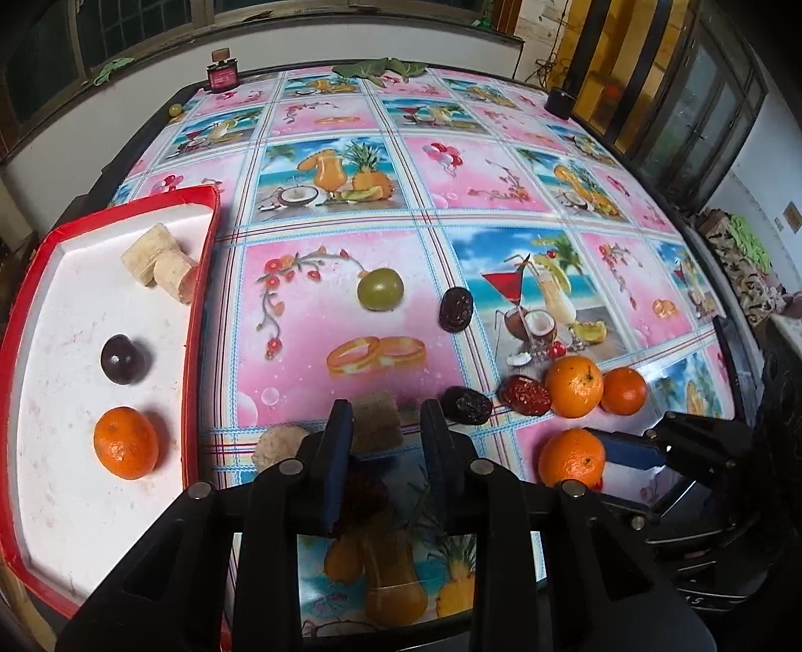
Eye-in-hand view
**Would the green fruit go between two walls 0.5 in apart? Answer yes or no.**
no

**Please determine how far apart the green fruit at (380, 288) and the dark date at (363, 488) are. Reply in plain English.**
4.1 in or so.

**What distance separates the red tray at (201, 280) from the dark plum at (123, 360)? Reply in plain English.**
About 2.6 in, straight-line.

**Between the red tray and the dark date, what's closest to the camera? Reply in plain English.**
Looks like the dark date.

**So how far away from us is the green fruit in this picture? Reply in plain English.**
Estimated at 6.7 in.

